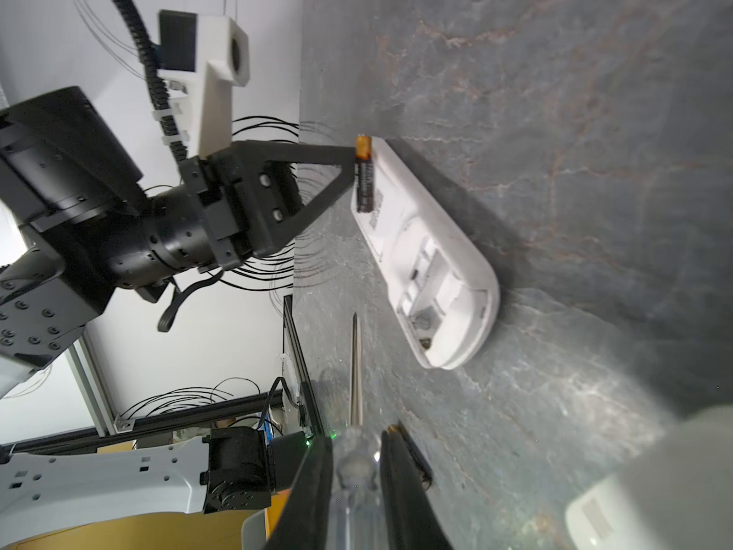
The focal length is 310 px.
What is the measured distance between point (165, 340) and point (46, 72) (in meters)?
0.443

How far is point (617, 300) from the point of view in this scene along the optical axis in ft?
0.303

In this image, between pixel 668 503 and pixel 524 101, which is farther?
pixel 524 101

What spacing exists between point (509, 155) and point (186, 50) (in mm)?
191

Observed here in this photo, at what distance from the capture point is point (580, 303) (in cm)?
10.2

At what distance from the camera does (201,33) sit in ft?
0.578

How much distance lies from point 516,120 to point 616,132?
0.118 feet

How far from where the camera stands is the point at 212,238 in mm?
186

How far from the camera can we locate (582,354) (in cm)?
10.2

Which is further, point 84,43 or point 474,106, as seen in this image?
point 84,43

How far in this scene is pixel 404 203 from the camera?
0.539ft

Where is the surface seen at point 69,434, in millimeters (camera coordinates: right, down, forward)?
(-639, 321, 635)

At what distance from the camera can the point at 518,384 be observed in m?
0.126

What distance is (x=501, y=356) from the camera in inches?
5.23

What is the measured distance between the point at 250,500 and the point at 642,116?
463mm

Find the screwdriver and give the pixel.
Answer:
(355, 371)

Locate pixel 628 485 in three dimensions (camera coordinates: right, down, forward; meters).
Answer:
(0.063, 0.047, 0.077)

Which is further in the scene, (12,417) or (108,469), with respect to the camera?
(12,417)
